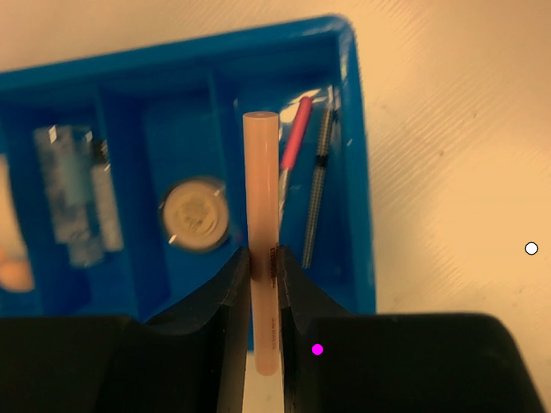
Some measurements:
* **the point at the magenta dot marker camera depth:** 1.4 in
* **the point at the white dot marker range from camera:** 10.5 in
